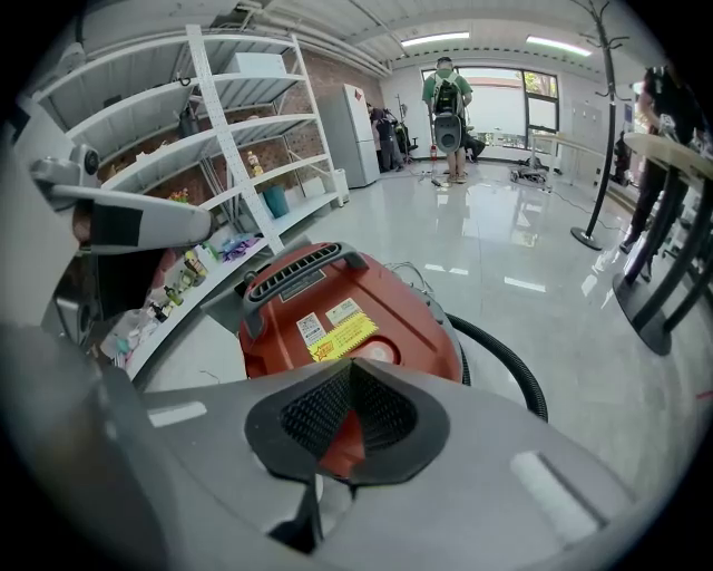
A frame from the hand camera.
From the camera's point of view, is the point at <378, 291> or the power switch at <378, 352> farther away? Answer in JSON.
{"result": "point at <378, 291>"}
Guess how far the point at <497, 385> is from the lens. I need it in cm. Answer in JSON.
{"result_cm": 34.9}
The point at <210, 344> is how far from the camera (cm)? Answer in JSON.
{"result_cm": 70.9}
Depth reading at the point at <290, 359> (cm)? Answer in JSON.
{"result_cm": 13.3}
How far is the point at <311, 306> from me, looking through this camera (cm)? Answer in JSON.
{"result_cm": 16.7}
